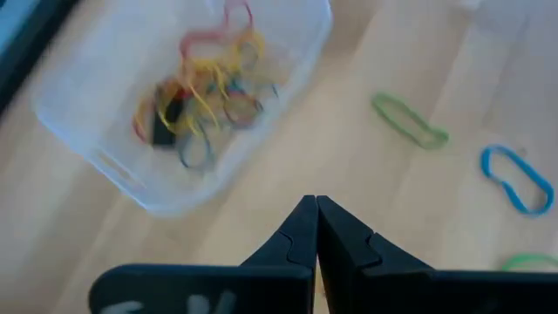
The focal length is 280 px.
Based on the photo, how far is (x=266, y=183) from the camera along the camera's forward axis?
0.860 feet

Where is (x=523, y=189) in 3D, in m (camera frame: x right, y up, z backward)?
(0.221, -0.027, -0.256)

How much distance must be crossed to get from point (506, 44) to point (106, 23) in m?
0.407

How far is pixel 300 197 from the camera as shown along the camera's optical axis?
10.22 inches

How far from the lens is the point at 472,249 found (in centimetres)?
24.9

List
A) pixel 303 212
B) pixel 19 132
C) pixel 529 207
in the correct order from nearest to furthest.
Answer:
pixel 303 212 → pixel 529 207 → pixel 19 132

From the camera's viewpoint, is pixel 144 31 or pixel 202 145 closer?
pixel 202 145

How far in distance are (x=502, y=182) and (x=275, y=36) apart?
10.10 inches

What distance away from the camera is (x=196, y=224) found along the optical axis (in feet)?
0.845

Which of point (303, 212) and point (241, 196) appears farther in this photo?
point (241, 196)

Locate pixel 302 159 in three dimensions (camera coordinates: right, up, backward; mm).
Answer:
(19, 1, -265)

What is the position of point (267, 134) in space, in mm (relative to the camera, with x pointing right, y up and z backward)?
(-14, 24, -269)

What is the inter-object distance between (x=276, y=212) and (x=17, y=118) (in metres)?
0.274

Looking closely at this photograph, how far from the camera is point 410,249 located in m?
0.250

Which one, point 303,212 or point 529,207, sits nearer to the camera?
point 303,212

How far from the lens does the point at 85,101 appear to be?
279mm

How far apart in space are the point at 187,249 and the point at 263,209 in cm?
7.7

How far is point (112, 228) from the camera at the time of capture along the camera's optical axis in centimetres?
25.8

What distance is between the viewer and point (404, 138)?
0.872 feet

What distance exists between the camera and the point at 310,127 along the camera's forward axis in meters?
0.270

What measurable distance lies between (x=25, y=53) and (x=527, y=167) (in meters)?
0.502

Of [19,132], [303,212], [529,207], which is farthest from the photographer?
[19,132]

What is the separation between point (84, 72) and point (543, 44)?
46.1 cm
